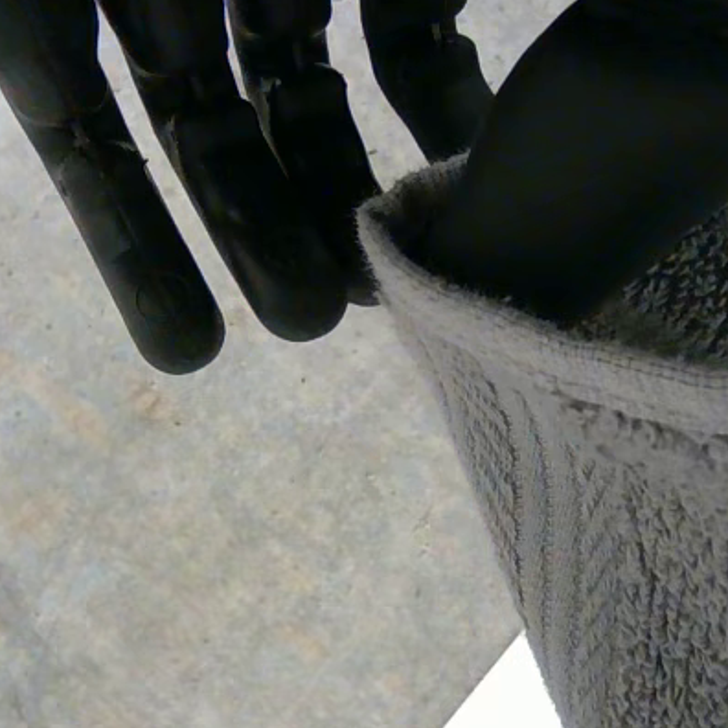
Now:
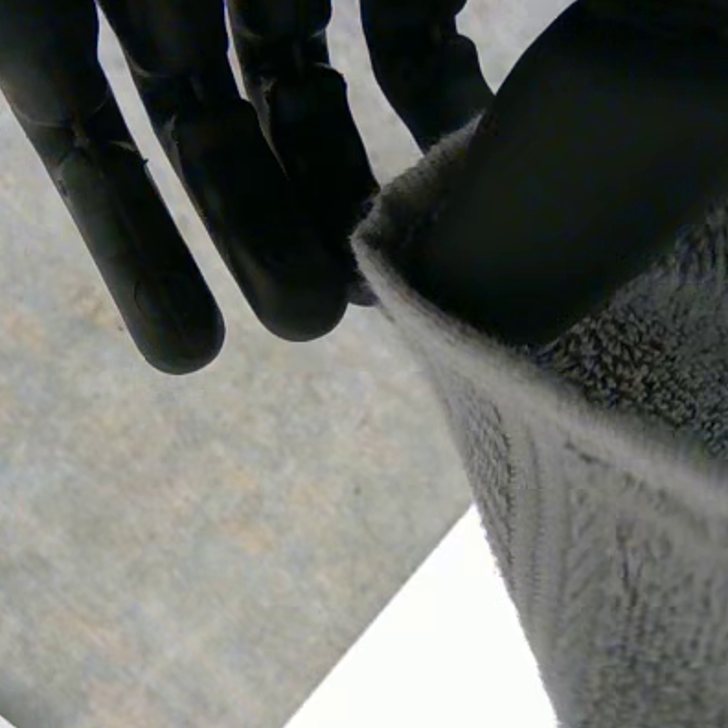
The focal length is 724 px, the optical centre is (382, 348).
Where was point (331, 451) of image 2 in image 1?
[391, 550]
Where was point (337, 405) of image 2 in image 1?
[396, 502]
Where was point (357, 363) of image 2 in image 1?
[415, 455]
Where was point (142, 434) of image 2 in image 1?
[198, 532]
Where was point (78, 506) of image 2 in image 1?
[131, 607]
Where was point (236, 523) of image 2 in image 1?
[292, 626]
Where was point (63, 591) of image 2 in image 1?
[114, 697]
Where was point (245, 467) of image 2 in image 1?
[302, 567]
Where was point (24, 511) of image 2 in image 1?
[78, 612]
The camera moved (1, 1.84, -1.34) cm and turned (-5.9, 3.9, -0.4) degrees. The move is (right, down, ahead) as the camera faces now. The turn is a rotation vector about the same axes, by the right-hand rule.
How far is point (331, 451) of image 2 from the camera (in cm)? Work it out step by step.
In image 1: (391, 550)
Lens distortion: small
Without the rotation = (391, 550) rotated by (5.9, -3.9, 0.4) degrees = (341, 472)
Disparity in y = 472 - 451 = 21 px
Pixels from centre = 472 - 348 = 124 px
Depth = (focal length * move down - pixels from centre * move ahead) / disparity = (724 * 1.84 - 124 * (-1.34)) / 21 = (1332.16 - (-166.16)) / 21 = 1498.32 / 21 = 71.3 cm
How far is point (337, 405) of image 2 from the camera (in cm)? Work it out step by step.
In image 1: (396, 502)
Lens distortion: small
Without the rotation = (396, 502) rotated by (5.9, -3.9, 0.4) degrees = (346, 425)
Disparity in y = 425 - 405 = 20 px
Pixels from centre = 425 - 348 = 77 px
Depth = (focal length * move down - pixels from centre * move ahead) / disparity = (724 * 1.84 - 77 * (-1.34)) / 20 = (1332.16 - (-103.18)) / 20 = 1435.34 / 20 = 71.8 cm
